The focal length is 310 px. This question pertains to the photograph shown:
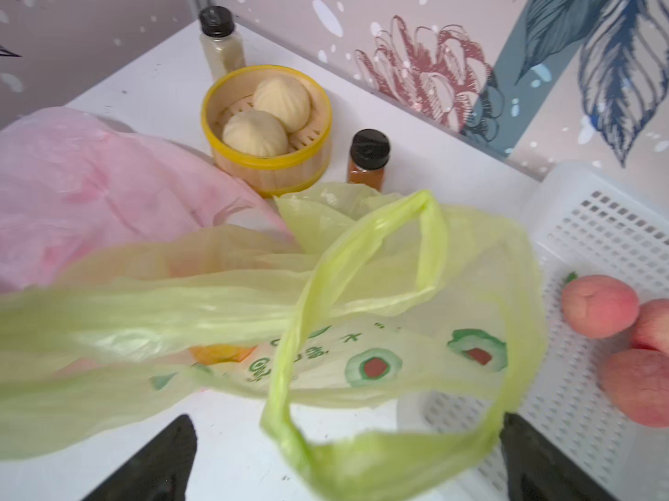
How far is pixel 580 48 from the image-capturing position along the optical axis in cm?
37.5

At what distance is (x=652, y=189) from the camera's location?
42.8 centimetres

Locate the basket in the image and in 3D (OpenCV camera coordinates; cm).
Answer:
(616, 230), at (32.3, -2.1, 33.8)

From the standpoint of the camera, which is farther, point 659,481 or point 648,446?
point 648,446

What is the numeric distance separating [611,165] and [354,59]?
434 millimetres

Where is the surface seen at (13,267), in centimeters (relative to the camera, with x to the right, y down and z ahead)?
(-33.8, 1.7, 33.7)

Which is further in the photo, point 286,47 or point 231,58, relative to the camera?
point 286,47

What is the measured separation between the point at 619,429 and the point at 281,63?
0.652 metres

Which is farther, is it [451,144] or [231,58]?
[451,144]

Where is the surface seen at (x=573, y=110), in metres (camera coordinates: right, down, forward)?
(0.336, -0.182, 0.420)

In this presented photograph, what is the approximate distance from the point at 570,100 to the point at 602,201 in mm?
165

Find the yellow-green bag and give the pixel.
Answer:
(380,363)

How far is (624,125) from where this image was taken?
1.311 ft

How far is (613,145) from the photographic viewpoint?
420mm

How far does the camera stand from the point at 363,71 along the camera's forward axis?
54.9 cm

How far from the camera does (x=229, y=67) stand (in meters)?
0.432

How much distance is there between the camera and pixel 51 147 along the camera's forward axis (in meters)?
0.389

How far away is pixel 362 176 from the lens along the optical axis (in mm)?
334

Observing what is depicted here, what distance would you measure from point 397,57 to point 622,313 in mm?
449
